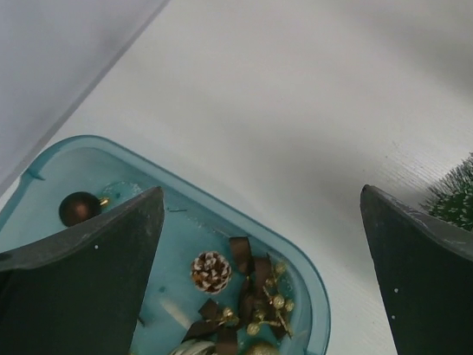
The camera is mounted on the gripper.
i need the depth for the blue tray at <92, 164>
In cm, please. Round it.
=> Approximately 41 cm.
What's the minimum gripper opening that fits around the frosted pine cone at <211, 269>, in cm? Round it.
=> I'd put it at 4 cm.
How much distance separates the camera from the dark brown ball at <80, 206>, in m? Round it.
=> Depth: 0.40 m.
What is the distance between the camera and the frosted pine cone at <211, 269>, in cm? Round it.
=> It's roughly 36 cm from the lens.
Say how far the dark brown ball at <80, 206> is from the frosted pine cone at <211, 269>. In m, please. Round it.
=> approx 0.18 m
